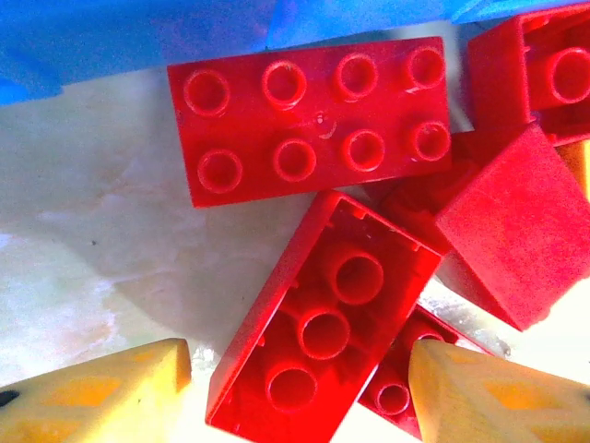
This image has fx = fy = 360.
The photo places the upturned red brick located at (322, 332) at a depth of 3.6 in.
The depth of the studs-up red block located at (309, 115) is 3.1 in.
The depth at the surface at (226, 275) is 4.1 in.
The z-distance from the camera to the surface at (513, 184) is 3.1 in.
